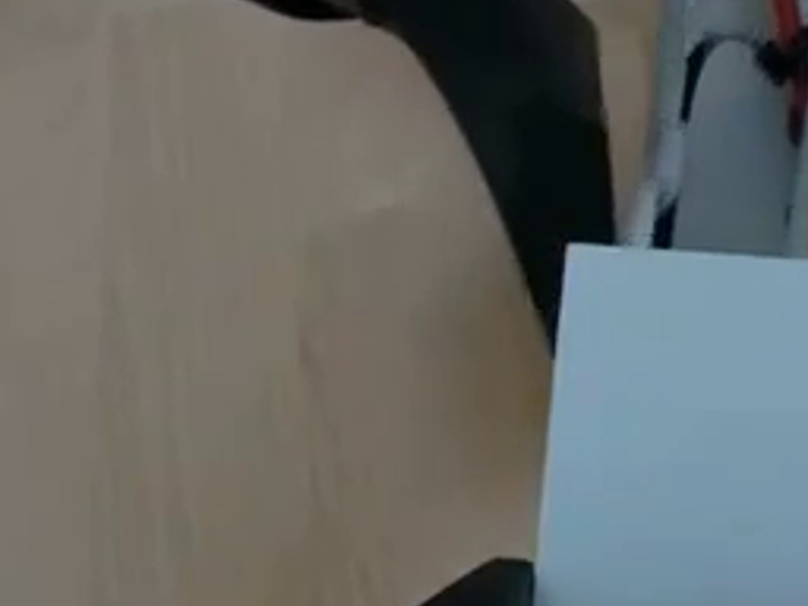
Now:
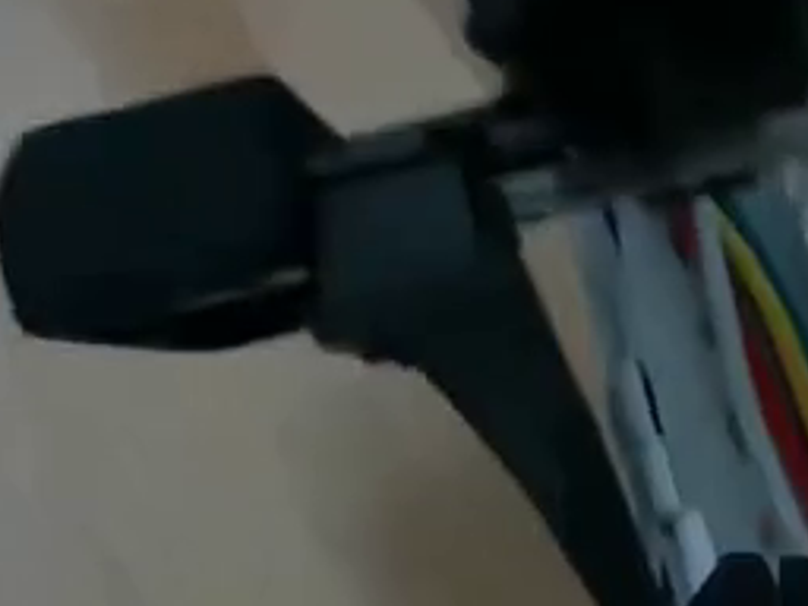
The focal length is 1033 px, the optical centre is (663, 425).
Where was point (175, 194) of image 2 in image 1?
moved
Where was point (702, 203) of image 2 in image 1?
moved
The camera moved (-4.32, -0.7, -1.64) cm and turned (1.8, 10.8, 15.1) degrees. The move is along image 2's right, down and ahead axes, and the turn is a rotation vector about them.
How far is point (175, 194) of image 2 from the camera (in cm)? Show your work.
Same point in image 1: it moved, so can't triangulate
Depth ≈ 14.2 cm
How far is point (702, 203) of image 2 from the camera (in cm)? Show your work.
Same point in image 1: it moved, so can't triangulate
Depth ≈ 17.0 cm
